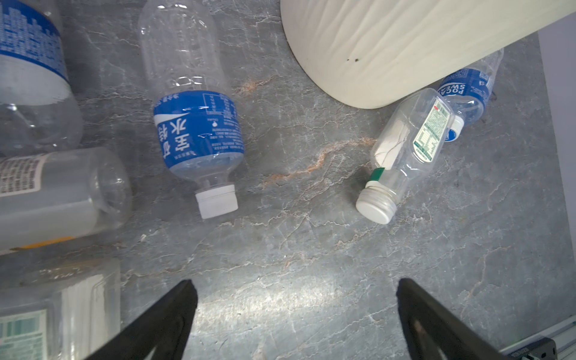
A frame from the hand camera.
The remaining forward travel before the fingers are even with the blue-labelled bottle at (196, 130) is 8.3 centimetres.
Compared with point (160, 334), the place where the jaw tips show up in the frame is higher.
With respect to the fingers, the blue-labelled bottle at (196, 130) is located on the left.
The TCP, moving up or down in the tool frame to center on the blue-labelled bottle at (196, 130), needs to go 5.0 centimetres up.
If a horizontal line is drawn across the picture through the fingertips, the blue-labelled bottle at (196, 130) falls above it.
